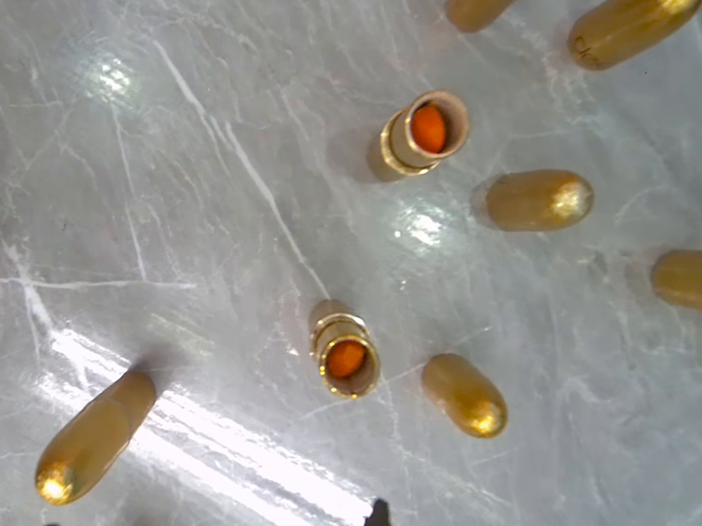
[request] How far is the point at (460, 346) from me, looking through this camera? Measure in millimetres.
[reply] Estimated at 204 millimetres.
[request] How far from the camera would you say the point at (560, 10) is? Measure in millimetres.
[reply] I'd estimate 200 millimetres.
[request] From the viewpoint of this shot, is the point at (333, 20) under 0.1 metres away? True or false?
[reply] False.
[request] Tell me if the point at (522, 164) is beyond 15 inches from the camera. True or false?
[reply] False.
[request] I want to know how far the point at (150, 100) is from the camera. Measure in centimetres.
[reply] It's 18.4 centimetres away.
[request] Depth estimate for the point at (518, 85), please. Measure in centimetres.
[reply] I'd estimate 20.0 centimetres.
